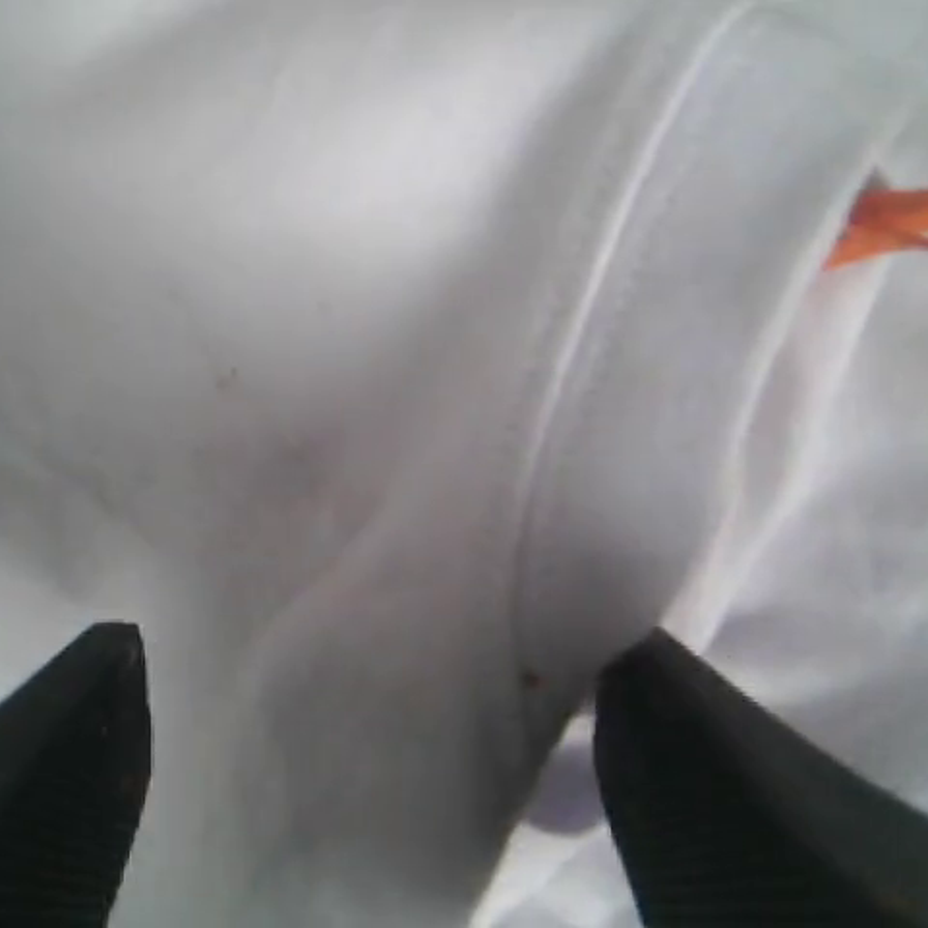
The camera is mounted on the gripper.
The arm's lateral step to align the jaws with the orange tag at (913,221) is 66 millimetres right.
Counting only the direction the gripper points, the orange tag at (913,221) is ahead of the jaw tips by 18 millimetres.
